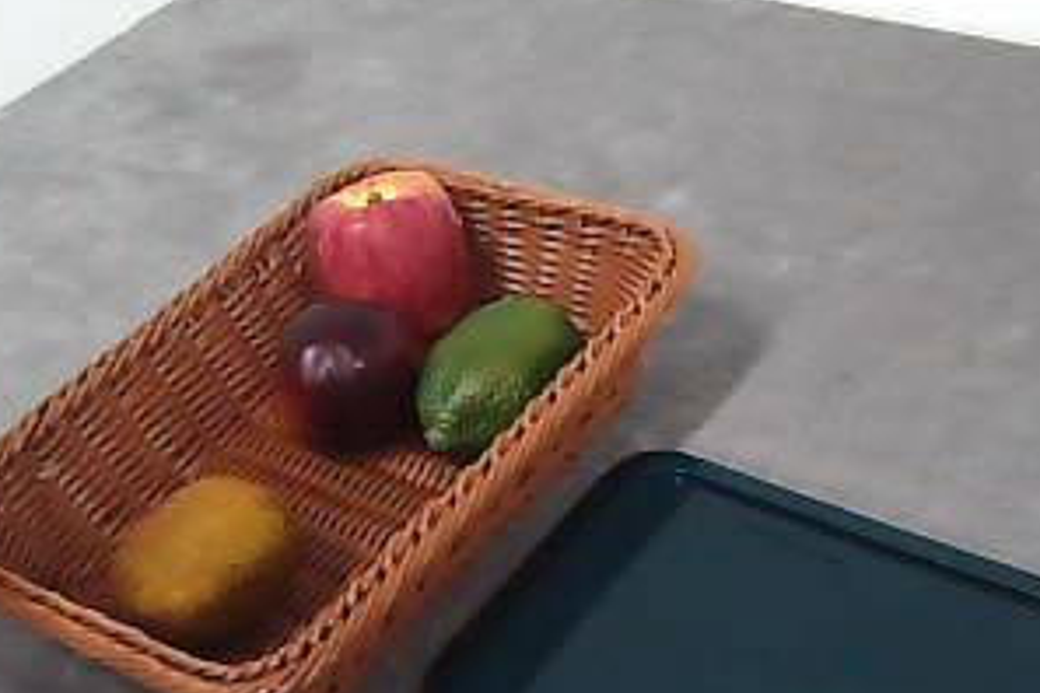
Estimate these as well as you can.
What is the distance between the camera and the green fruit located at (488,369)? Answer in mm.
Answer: 607
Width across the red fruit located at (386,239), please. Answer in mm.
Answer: 67
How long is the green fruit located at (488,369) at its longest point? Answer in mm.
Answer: 72
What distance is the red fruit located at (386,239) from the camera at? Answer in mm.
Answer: 653
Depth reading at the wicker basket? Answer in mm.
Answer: 658
